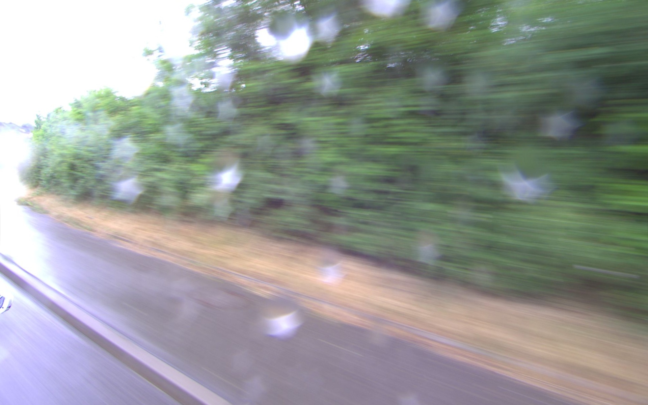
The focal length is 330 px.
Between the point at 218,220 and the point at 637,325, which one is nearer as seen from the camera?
the point at 637,325

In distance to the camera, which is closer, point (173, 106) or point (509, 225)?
point (509, 225)

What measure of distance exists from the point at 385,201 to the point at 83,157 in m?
10.5

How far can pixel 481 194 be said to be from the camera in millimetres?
4160

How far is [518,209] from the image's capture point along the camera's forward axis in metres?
4.25

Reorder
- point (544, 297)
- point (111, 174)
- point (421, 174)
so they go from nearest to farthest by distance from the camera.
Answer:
point (544, 297) < point (421, 174) < point (111, 174)

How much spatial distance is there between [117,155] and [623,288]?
11.1m

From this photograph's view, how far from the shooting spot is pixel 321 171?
20.2ft

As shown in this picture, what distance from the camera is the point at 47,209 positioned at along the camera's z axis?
466 inches

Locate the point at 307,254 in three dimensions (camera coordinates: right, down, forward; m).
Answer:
(-0.32, 0.73, 5.85)

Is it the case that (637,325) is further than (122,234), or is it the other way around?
(122,234)

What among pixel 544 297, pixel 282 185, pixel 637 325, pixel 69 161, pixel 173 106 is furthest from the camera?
pixel 69 161

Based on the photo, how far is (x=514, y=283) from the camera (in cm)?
418

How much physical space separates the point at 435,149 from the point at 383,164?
90 cm

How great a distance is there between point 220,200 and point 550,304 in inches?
227

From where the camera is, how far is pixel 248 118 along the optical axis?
752 cm

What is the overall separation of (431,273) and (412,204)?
127 centimetres

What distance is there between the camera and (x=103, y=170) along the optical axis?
1009 cm

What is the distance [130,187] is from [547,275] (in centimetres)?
902

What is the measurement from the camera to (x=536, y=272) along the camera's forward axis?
4.05 m

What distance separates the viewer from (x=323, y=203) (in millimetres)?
6692

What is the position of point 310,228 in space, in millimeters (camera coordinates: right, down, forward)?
(-263, 296, 5970)

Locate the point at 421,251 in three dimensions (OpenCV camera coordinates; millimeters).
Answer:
(1324, 531, 4620)
